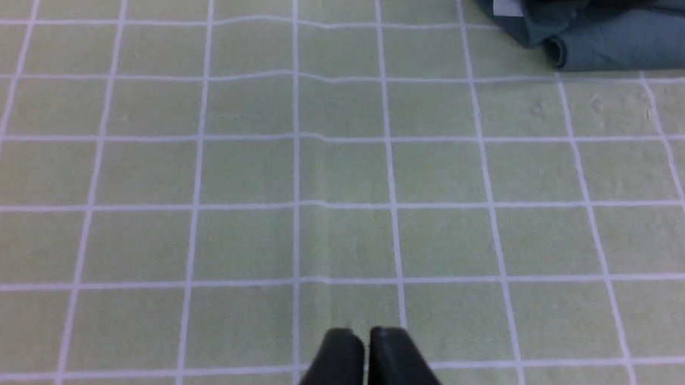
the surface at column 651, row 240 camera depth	0.318 metres
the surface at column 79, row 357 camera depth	0.279 metres
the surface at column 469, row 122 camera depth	0.349 metres
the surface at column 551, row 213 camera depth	0.324 metres
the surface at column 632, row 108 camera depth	0.358 metres
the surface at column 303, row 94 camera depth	0.351 metres
